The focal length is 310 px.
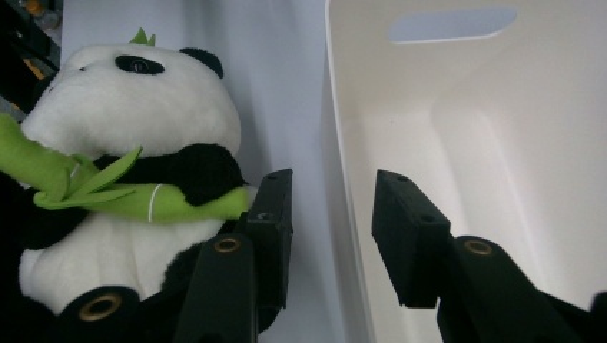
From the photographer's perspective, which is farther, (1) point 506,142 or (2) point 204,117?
(1) point 506,142

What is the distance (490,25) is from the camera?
33.1 cm

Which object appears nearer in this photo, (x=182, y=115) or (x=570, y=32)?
(x=182, y=115)

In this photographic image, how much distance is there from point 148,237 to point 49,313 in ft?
0.183

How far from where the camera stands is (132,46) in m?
0.205

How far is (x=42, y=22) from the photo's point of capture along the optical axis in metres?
0.962

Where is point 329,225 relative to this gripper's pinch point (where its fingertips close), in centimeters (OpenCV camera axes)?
(1.3, 3.8, 14.6)

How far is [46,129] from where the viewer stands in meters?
0.157

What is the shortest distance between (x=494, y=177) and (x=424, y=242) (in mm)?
244

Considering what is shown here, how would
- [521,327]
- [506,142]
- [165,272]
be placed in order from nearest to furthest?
[521,327], [165,272], [506,142]

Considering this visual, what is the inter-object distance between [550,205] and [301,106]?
225mm

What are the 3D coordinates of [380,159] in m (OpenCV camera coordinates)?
(0.069, -0.011, 0.279)

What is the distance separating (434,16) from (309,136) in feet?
0.649

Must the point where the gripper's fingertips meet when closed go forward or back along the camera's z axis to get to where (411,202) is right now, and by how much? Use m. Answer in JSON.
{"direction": "back", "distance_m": 0.031}

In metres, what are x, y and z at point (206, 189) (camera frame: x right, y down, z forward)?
(-0.047, 0.009, 0.152)

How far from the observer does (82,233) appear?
149mm

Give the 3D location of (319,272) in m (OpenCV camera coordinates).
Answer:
(0.013, 0.080, 0.248)

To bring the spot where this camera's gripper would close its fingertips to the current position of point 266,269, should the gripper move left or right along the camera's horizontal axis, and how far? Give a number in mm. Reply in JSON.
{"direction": "left", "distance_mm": 18}

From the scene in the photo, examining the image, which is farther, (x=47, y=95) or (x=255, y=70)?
(x=255, y=70)

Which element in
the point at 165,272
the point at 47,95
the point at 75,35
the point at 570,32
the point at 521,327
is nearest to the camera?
the point at 521,327

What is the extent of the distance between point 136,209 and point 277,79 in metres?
0.199

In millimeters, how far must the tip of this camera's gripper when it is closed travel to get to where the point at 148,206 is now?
91

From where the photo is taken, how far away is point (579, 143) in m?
0.225

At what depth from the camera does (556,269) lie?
244 mm

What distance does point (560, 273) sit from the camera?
9.53 inches

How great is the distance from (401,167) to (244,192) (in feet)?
0.537

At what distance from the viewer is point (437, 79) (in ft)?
0.855
